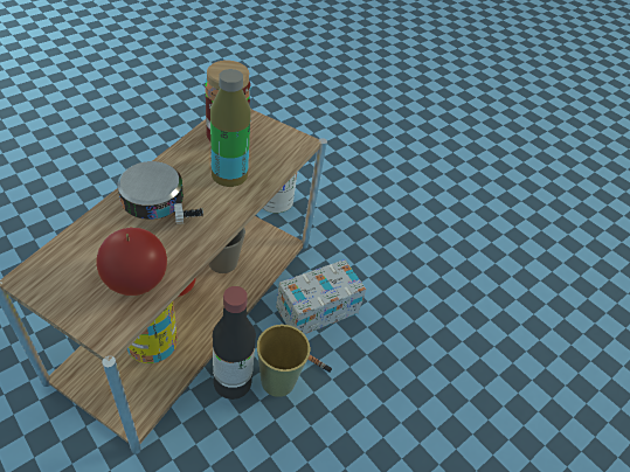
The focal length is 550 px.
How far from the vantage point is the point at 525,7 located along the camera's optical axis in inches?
73.82

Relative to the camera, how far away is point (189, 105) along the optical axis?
51.64 inches

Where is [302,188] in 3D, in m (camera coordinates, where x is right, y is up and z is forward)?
(-0.030, 0.100, 1.166)

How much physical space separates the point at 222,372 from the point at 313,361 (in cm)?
17.3

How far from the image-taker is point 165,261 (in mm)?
621

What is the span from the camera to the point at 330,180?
119.4 centimetres

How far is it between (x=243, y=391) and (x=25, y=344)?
0.32 metres

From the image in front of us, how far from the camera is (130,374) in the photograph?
32.48 inches

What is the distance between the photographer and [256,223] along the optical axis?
1.07 meters

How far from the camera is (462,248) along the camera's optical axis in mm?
1110

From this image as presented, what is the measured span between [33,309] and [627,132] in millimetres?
1427

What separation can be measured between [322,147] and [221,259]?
0.26 m

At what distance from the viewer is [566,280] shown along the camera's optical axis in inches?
42.80

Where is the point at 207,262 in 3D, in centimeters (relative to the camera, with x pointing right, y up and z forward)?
(-13.7, -3.3, 68.9)

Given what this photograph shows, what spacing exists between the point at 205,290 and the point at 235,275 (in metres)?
0.06

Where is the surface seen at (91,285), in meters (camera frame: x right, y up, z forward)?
(-0.267, -0.059, 0.636)

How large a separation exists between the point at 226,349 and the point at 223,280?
0.827 feet

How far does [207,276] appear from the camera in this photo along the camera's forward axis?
3.177 feet
